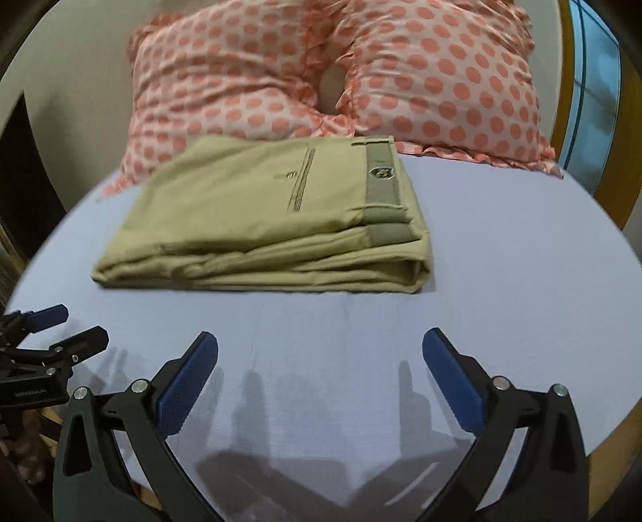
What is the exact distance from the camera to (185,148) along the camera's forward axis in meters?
0.342

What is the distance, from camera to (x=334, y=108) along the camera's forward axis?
459 mm

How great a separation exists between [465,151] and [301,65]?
33.7 cm

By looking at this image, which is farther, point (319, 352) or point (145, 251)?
point (145, 251)

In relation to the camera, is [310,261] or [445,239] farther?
[445,239]

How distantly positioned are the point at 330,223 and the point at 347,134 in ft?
0.807

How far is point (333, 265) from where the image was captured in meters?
0.164

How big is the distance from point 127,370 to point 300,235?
0.544 ft

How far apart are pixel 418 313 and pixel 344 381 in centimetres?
6.5

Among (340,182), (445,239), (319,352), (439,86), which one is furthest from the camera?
(439,86)

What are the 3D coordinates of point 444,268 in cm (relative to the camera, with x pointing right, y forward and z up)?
(9.4, 17.2, -0.6)

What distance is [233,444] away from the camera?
0.325ft

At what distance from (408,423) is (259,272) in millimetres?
135

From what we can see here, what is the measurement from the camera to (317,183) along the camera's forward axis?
0.225 metres

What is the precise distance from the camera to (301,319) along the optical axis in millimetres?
154

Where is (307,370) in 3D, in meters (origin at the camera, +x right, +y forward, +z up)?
(-0.008, 0.130, -0.061)

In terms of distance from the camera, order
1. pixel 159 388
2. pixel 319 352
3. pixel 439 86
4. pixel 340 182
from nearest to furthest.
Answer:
pixel 159 388
pixel 319 352
pixel 340 182
pixel 439 86

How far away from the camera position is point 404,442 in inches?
3.76

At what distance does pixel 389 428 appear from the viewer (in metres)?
0.102

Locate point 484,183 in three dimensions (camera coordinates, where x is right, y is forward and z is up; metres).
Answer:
(0.214, 0.261, 0.102)

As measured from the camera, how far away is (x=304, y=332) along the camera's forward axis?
147 millimetres

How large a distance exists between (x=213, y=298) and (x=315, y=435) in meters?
0.118

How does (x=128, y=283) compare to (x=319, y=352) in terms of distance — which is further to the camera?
(x=128, y=283)
